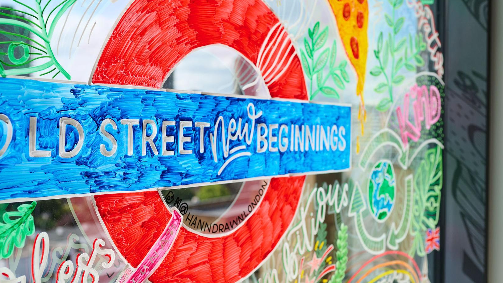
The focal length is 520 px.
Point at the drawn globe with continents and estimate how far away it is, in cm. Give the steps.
Pixel: (382, 190)
Endpoints: (380, 220), (383, 161)
Apparent span = √((383 - 380)² + (220 - 161)²) = 59 px
Real span ≈ 13.0 cm
Distance = focal length × real span / apparent span = 520 × 13.0 / 59 = 114.6 cm
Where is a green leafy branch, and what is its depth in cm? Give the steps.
Pixel: (426, 197)
Endpoints: (417, 254), (436, 146)
Apparent span = √((436 - 417)² + (254 - 146)²) = 110 px
Real span ≈ 26.2 cm
Distance = focal length × real span / apparent span = 520 × 26.2 / 110 = 123.9 cm
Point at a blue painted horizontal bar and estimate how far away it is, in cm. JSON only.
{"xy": [134, 140], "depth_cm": 72.8}
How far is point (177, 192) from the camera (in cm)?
78.5
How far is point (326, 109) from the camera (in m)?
0.99
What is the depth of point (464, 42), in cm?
128.4
